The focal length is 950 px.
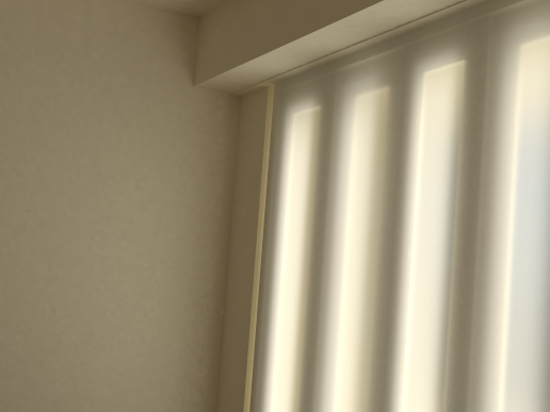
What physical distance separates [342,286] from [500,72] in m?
1.27

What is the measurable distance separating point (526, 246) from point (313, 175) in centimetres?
156

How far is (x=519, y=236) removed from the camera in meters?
3.34

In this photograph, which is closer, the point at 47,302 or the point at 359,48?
the point at 359,48

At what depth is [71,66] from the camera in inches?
201

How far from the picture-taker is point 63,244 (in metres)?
5.01

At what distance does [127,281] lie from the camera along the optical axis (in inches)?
203

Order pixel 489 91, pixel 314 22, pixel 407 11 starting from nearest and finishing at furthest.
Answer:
pixel 489 91, pixel 407 11, pixel 314 22

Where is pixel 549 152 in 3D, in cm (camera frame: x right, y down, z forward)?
(95, -18, 327)

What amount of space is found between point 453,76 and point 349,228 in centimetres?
90

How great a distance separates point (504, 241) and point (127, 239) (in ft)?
7.93

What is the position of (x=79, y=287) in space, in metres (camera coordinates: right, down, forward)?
(-1.04, 0.44, 5.03)

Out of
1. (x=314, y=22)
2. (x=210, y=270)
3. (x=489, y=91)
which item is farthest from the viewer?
(x=210, y=270)

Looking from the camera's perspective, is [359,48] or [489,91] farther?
[359,48]

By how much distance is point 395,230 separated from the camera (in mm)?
4005

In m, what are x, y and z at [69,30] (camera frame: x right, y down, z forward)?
(-1.09, -0.93, 5.12)

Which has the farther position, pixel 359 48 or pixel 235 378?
pixel 235 378

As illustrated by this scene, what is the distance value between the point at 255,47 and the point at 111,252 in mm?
1357

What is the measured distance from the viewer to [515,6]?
3.53 metres

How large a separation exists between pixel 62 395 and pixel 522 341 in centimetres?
265

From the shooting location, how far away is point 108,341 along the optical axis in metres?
5.08

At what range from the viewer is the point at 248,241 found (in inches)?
207

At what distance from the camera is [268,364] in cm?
484
